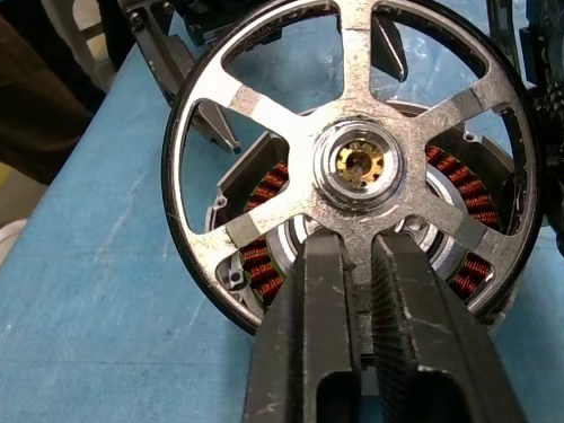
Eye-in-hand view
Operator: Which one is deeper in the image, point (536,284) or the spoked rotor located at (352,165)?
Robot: point (536,284)
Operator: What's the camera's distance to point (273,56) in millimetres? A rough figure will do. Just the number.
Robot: 265
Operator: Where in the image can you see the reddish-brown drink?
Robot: Not in this picture
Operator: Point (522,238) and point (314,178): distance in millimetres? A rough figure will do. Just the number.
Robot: 49
